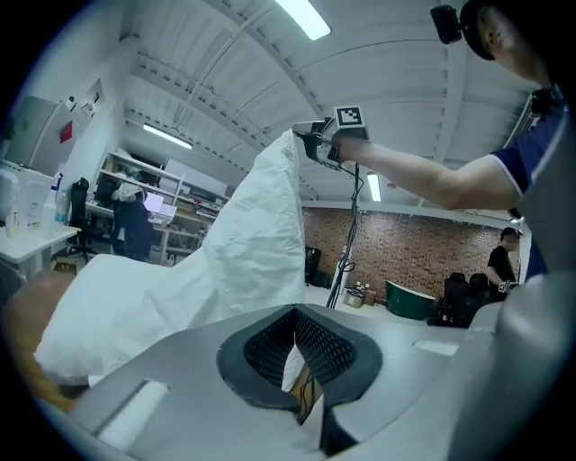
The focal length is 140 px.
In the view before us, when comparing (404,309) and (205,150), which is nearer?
(404,309)

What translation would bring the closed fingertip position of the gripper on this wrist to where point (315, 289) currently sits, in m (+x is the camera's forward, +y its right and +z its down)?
(3.264, 0.623, 1.407)

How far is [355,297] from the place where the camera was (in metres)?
2.556

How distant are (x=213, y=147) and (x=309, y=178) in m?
2.686

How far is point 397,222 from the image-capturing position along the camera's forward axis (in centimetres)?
309.4

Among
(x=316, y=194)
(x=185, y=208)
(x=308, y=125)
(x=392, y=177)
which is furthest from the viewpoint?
(x=316, y=194)

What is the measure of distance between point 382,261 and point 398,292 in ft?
3.188

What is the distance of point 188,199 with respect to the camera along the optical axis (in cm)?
280.6

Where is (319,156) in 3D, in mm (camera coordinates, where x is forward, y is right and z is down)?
(301, 67, -189)

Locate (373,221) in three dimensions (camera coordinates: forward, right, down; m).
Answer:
(3.478, 2.295, -0.355)

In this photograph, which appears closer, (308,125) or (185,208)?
(308,125)

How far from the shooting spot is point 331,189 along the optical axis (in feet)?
12.791

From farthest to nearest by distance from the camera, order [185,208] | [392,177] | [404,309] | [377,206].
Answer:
[377,206] > [185,208] > [404,309] > [392,177]

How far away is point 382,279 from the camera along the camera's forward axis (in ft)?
9.996

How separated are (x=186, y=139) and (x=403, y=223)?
6.033m

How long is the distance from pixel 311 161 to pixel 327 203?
1820mm

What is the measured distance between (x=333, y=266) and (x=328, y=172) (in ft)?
8.532

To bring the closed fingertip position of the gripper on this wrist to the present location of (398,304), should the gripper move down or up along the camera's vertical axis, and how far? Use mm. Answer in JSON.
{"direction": "down", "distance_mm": 1484}

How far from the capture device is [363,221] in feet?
11.933

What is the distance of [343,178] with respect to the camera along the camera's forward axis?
10.292 feet

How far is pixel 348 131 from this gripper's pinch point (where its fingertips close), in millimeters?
343

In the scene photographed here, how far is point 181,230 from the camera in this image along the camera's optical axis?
2.854 metres

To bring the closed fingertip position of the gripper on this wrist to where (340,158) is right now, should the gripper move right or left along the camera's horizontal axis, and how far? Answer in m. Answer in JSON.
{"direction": "right", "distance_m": 0.113}

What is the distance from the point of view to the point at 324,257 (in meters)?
4.084

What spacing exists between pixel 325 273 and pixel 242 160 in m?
3.946

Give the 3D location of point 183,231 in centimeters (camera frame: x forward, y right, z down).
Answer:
(287.6, -270.1, -4.5)

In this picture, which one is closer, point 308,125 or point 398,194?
point 308,125
